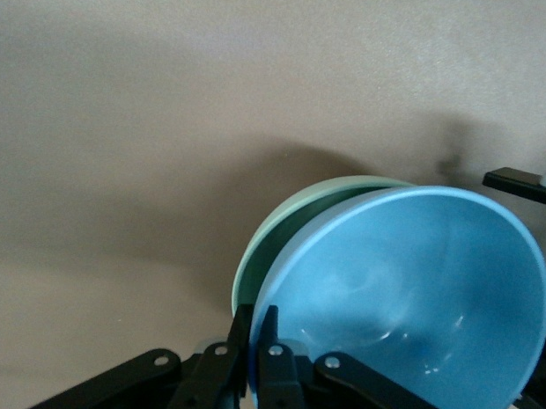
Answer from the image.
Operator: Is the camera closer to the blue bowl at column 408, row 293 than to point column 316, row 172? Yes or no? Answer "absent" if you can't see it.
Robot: Yes.
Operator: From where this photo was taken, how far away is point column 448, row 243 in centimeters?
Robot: About 16.1cm.
